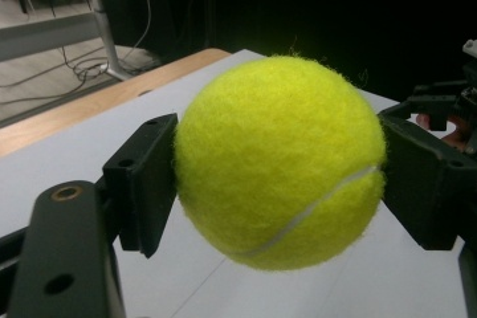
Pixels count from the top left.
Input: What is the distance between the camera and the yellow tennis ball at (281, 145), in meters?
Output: 0.077 meters
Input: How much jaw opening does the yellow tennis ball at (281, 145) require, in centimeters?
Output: 6.7 centimeters
